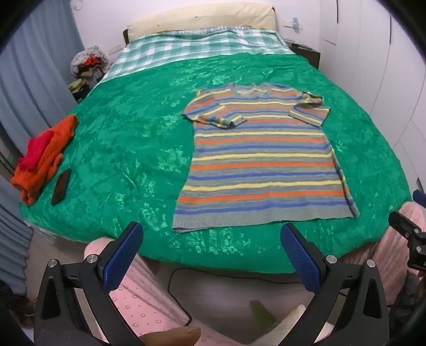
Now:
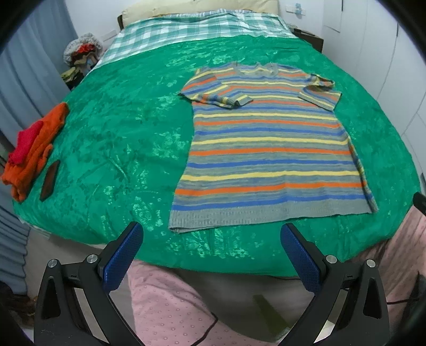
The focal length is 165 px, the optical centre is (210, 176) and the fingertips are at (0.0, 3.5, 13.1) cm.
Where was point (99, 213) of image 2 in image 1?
[112, 217]
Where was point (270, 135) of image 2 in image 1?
[259, 152]
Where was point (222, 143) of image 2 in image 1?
[218, 159]
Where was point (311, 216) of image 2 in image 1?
[292, 219]
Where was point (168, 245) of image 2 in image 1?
[171, 243]
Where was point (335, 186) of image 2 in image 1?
[316, 195]
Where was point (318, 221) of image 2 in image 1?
[299, 224]
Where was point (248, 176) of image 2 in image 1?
[238, 186]
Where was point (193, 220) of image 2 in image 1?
[192, 222]
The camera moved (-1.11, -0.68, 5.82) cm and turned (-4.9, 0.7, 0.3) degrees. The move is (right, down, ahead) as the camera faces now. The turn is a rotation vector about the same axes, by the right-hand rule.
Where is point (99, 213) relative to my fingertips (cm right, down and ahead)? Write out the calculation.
Match in image 1: (112, 217)
Lens distortion: too large to triangulate
Depth ~ 26.0 cm
Right of the camera ~ -21.5 cm
Down from the camera ~ 7.2 cm
Offset = (right, down, depth) - fingertips = (-21.5, 7.2, 26.0) - (0.0, 3.5, 13.1) = (-21.5, 3.7, 12.9) cm
Between the fingers? no
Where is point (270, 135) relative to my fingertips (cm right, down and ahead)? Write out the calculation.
Match in image 1: (259, 152)
Lens distortion: too large to triangulate
Depth ~ 31.4 cm
Right of the camera ~ 12.2 cm
Down from the camera ~ -8.4 cm
Offset = (right, down, depth) - fingertips = (12.2, -8.4, 31.4) - (0.0, 3.5, 13.1) = (12.2, -11.9, 18.3) cm
Between the fingers? no
